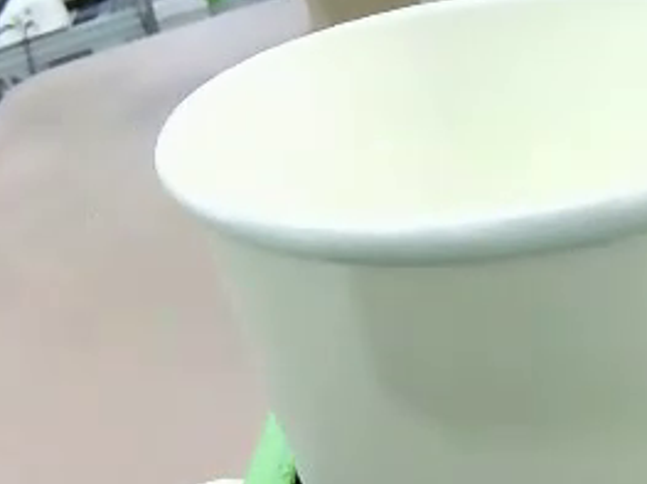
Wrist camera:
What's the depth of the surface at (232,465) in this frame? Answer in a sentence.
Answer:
In camera coordinates, the surface at (232,465) has a depth of 32 centimeters.
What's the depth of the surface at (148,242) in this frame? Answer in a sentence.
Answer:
In camera coordinates, the surface at (148,242) has a depth of 52 centimeters.
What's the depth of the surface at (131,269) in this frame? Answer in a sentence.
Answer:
In camera coordinates, the surface at (131,269) has a depth of 50 centimeters.
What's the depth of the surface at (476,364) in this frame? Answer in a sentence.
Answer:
In camera coordinates, the surface at (476,364) has a depth of 8 centimeters.
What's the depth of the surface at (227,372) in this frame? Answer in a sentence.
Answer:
In camera coordinates, the surface at (227,372) has a depth of 38 centimeters.
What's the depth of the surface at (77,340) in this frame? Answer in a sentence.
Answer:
In camera coordinates, the surface at (77,340) has a depth of 44 centimeters.
